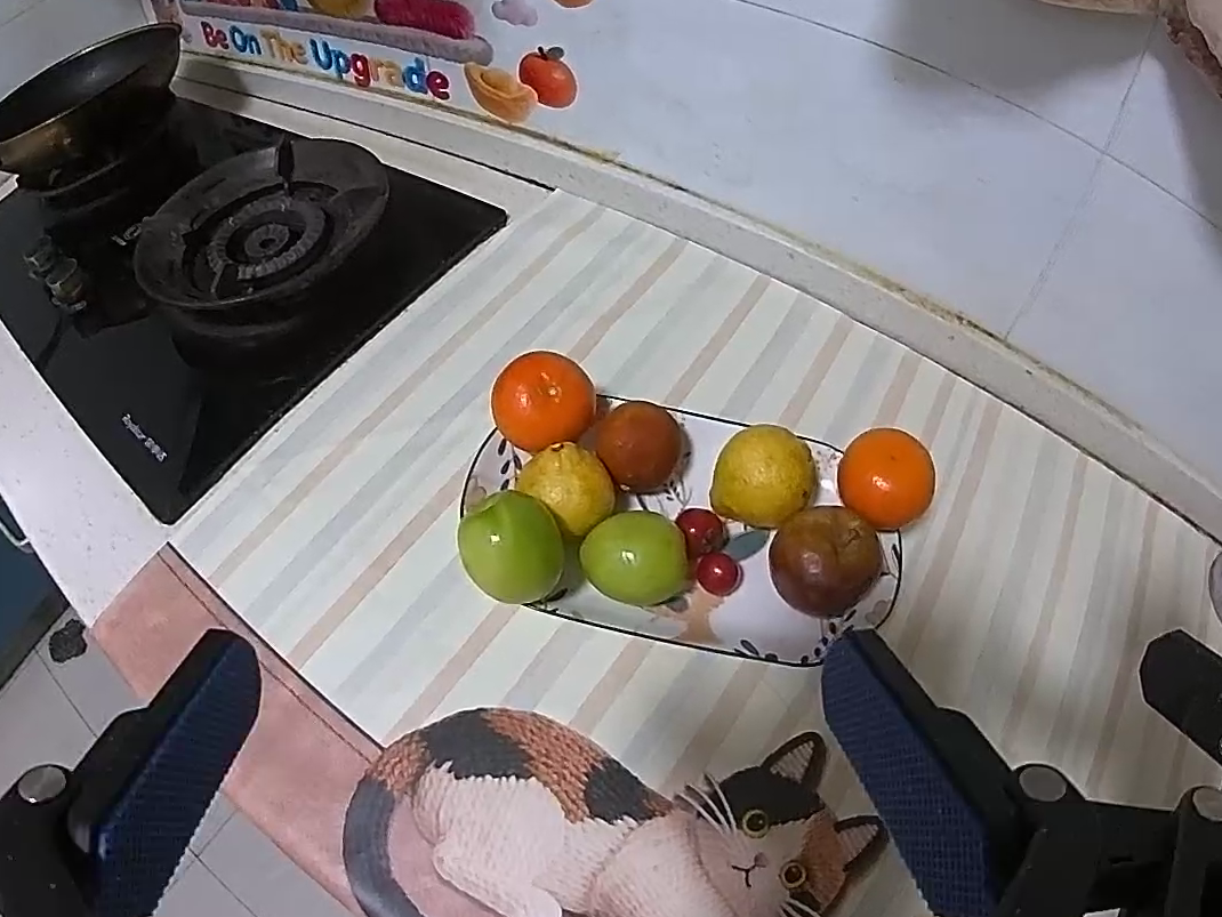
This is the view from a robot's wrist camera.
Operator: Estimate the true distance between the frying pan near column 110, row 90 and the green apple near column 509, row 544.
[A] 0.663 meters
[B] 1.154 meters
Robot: [A]
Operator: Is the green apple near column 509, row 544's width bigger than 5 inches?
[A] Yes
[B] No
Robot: [B]
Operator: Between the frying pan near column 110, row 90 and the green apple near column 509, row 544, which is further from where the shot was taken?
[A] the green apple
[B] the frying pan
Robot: [B]
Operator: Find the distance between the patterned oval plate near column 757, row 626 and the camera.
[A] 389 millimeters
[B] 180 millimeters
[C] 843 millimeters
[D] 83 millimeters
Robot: [A]
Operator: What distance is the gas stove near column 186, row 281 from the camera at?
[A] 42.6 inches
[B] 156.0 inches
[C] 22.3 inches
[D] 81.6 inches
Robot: [C]
